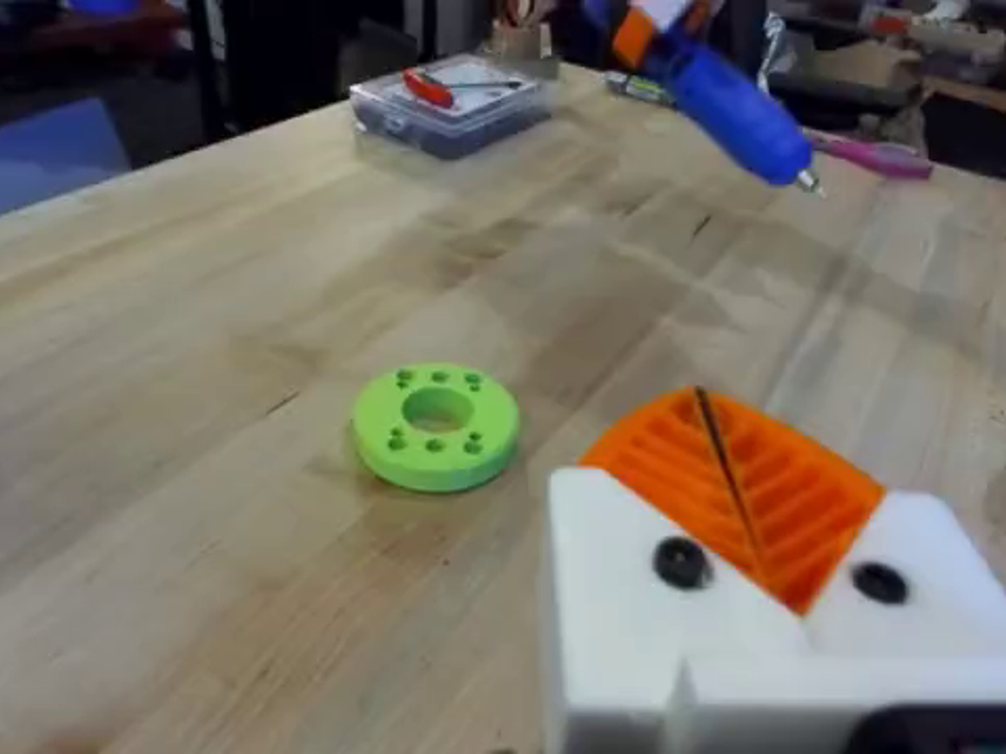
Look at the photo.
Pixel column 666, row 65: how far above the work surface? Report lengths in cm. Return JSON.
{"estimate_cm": 14.9}
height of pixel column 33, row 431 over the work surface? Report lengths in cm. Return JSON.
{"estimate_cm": 0.0}
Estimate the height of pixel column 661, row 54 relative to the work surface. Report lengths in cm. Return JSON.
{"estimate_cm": 15.5}
